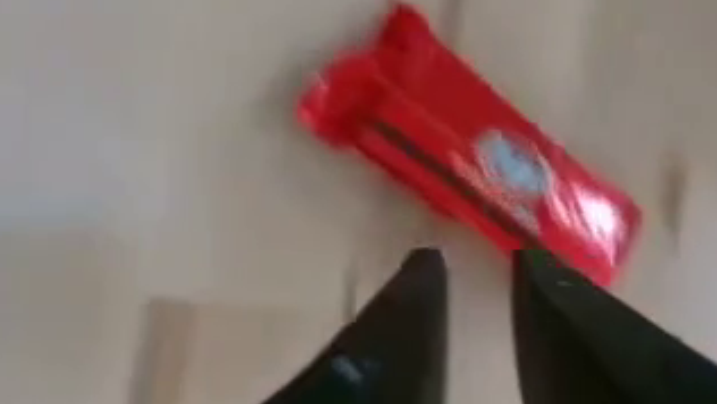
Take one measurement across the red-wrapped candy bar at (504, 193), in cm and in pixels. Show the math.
Real size ≈ 8.3 cm
Opposite edges: (345, 54), (607, 284)
Size in the image = √((607 - 345)² + (284 - 54)²) = 349 px
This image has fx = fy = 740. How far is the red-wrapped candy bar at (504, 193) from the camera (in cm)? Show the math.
Distance = focal length × real size / size in the image = 740 × 8.3 / 349 = 17.6 cm
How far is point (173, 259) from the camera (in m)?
0.16
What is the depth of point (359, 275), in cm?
17.5
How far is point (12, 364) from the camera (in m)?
0.15
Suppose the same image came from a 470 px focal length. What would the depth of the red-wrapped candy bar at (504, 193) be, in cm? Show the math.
Distance = focal length × real size / size in the image = 470 × 8.3 / 349 = 11.2 cm
